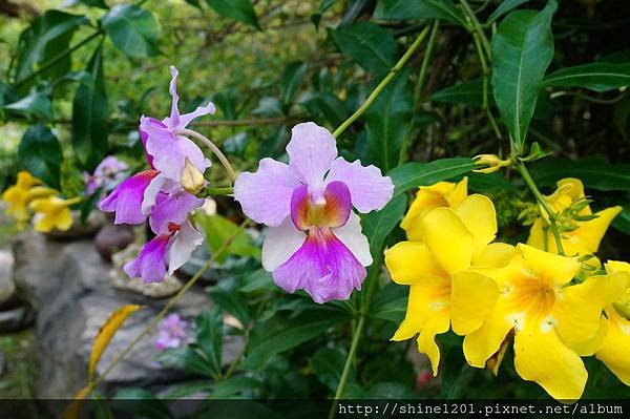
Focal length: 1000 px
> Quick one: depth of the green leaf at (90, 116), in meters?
Looks like 0.649 m.
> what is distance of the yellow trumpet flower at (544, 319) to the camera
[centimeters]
The camera is 39.6 cm from the yellow trumpet flower at (544, 319).
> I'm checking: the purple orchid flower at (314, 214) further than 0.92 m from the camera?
no
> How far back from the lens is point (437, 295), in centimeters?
Around 41.8 cm.
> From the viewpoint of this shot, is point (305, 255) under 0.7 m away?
yes
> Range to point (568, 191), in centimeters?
The depth is 47.0 cm.
